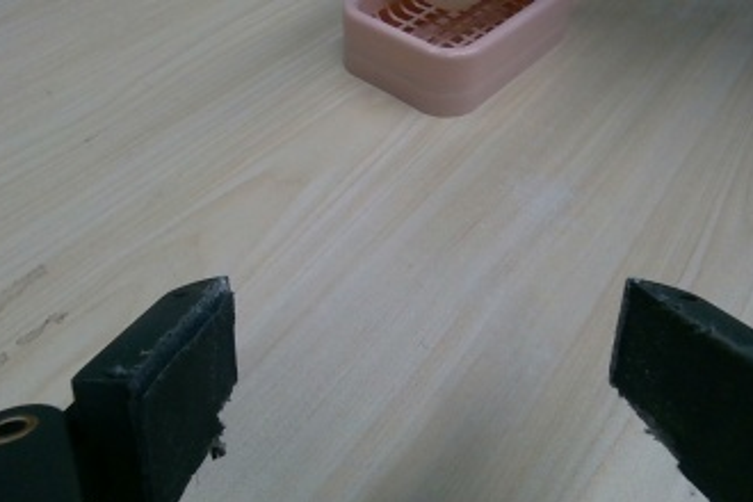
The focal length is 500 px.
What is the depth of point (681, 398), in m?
0.08
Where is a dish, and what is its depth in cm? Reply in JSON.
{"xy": [457, 51], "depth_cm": 22.9}
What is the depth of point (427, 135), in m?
0.24
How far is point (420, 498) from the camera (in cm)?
15.1
